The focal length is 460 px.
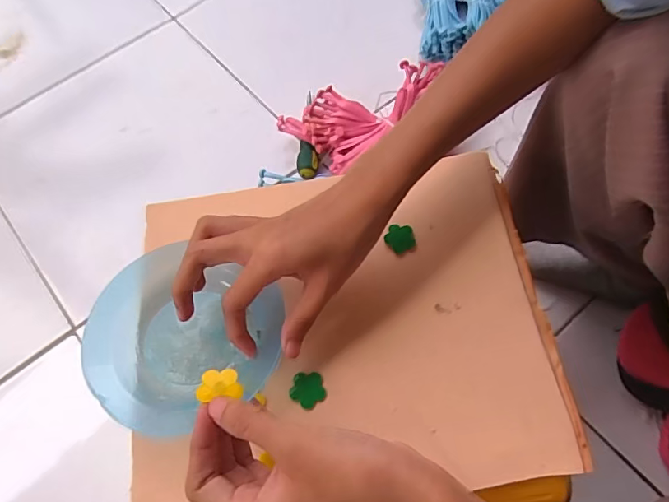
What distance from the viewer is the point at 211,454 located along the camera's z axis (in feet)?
0.781

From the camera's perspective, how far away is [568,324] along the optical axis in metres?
0.564

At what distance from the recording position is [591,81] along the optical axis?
0.972 feet

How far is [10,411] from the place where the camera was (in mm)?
576

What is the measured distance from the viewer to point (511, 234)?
347mm

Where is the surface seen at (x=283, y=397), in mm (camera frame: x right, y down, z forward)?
(-34, 98, 311)

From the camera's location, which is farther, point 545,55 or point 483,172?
point 483,172

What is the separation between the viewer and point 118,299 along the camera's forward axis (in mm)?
314

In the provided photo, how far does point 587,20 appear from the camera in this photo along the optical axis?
0.284m

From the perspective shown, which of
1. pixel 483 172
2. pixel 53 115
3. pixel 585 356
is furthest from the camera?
pixel 53 115

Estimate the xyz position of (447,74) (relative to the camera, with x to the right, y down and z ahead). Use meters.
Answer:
(0.072, -0.112, 0.295)

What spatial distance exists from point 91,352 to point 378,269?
201mm

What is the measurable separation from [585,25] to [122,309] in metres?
0.348

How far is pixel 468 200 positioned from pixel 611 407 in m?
0.344

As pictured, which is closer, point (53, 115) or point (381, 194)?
point (381, 194)

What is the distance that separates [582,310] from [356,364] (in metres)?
0.378

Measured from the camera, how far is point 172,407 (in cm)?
28.8

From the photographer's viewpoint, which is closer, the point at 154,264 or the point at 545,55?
the point at 545,55

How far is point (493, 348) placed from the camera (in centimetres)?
31.7

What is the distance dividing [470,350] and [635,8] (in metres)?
0.226

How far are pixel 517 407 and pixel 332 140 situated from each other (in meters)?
0.427

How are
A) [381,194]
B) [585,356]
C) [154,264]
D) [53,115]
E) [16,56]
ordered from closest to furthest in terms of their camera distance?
[381,194] → [154,264] → [585,356] → [53,115] → [16,56]

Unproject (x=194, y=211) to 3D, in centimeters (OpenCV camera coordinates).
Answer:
(-11.1, -3.2, 36.8)
